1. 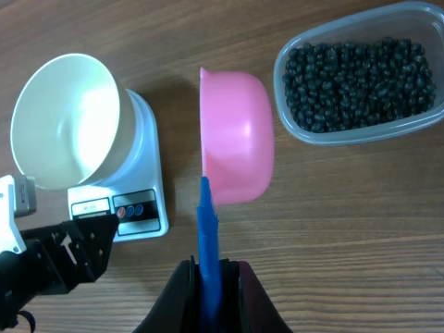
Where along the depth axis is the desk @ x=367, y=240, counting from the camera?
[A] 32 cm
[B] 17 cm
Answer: A
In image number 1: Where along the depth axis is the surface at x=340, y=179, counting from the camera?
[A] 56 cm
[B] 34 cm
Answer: B
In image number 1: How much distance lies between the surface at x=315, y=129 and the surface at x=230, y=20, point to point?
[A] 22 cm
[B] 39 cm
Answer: A
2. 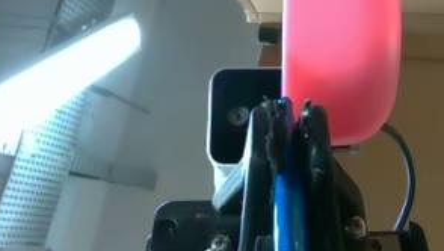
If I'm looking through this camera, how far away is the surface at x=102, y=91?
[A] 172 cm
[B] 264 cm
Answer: B
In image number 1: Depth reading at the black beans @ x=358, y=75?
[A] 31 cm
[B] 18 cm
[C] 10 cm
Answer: A
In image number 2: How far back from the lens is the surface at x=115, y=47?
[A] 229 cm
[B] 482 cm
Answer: A
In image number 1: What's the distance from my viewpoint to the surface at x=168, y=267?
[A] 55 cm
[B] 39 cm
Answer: B
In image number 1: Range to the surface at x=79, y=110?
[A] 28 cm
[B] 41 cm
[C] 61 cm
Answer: B
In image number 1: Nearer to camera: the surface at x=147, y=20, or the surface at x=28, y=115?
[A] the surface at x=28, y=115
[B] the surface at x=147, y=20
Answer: A
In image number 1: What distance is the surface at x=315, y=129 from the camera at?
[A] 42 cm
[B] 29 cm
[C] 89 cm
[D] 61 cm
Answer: B
